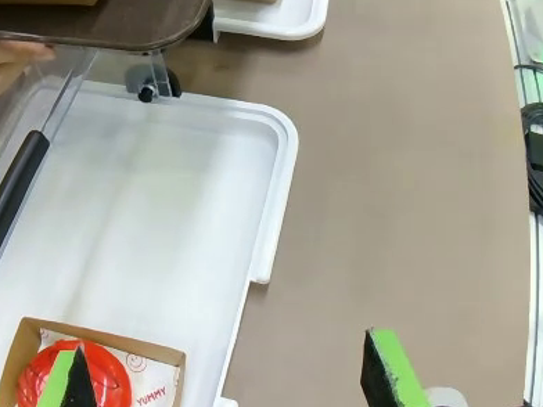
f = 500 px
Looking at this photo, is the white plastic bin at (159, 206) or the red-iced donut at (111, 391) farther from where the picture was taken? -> The white plastic bin is more distant.
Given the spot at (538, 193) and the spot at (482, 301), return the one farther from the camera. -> The spot at (538, 193) is the more distant one.
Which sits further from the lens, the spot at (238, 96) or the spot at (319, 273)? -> The spot at (238, 96) is more distant.
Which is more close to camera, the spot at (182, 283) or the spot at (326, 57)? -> The spot at (182, 283), I think.
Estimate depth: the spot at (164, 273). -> Estimated at 16.9 in.
